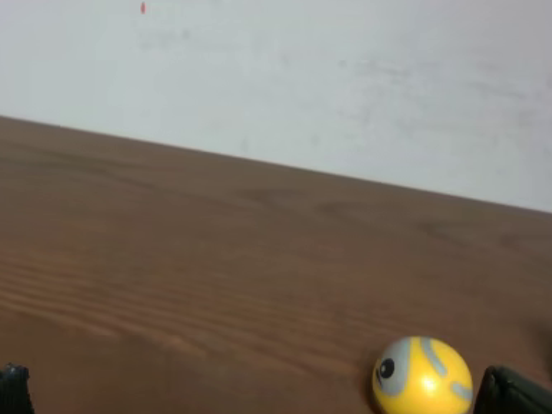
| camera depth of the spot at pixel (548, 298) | 452mm |
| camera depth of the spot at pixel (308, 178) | 601mm |
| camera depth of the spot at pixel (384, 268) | 450mm |
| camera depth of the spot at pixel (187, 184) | 538mm |
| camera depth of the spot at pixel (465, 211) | 591mm |
